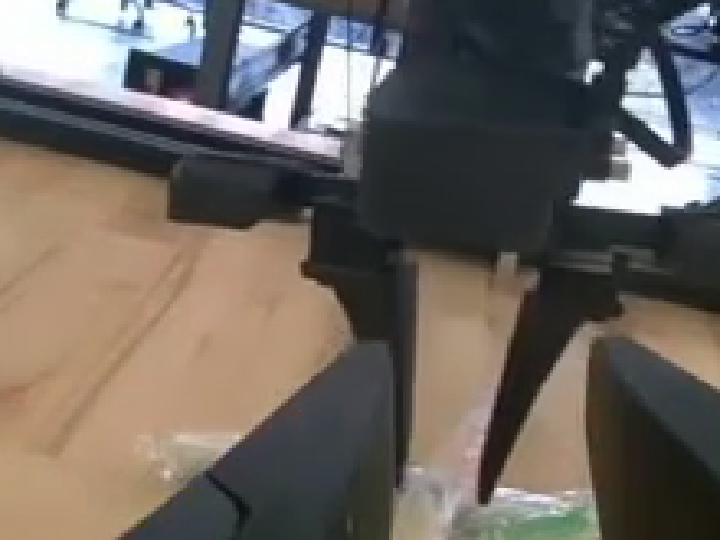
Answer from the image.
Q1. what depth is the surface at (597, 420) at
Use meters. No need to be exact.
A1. approx. 0.10 m

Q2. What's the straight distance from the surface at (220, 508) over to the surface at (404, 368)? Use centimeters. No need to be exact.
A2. approx. 27 cm

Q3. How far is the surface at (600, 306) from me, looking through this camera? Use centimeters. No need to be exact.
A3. approx. 31 cm

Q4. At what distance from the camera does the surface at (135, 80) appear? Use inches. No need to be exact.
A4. approx. 99 in

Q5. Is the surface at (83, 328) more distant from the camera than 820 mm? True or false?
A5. false

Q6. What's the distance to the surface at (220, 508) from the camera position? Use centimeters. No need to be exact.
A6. approx. 7 cm

